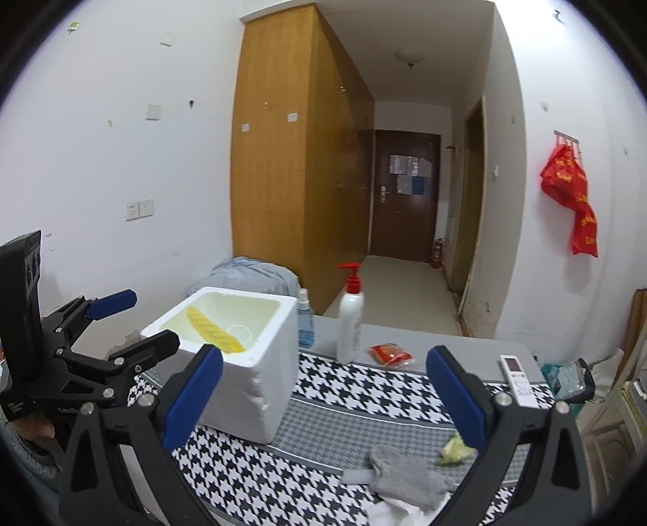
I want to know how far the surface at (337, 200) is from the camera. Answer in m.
2.104
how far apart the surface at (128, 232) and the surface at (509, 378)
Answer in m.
1.515
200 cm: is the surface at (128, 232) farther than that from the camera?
no
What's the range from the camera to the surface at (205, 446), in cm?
26.8
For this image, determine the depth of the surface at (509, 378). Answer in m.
0.367
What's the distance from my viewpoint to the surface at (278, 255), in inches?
65.2
